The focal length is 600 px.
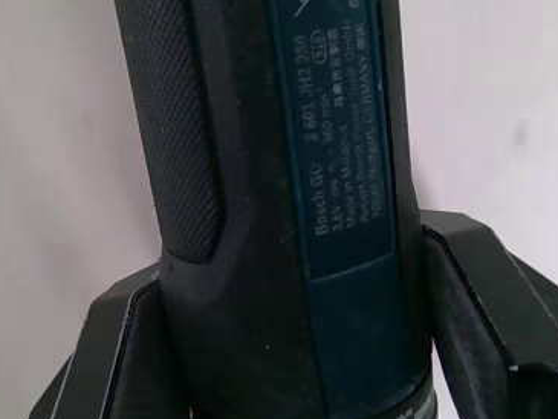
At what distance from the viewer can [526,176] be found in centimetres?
11.7

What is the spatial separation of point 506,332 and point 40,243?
9.4 centimetres

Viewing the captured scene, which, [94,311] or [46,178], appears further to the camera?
[46,178]

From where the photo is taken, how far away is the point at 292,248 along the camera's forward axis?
0.225 feet

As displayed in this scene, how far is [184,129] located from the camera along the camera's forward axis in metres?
0.066

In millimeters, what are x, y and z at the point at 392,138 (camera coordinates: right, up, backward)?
(13, 8, -70)

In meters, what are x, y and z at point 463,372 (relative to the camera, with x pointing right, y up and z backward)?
(0.023, -0.020, -0.075)

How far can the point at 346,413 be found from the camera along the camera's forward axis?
0.253ft

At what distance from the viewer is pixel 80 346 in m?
0.073

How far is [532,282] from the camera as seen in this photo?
7.1 centimetres

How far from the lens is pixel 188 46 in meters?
0.063

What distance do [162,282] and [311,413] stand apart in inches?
1.01

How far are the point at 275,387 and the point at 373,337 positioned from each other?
0.54 inches

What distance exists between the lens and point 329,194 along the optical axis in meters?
0.068

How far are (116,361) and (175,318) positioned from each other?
0.46 inches

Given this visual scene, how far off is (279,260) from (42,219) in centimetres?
7.1

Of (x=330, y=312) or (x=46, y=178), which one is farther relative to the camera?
(x=46, y=178)

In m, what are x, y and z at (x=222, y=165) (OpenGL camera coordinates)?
(-0.006, 0.005, -0.066)

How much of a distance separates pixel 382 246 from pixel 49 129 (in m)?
0.075

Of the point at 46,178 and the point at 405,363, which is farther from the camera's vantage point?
the point at 46,178

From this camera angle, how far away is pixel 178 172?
6.8cm
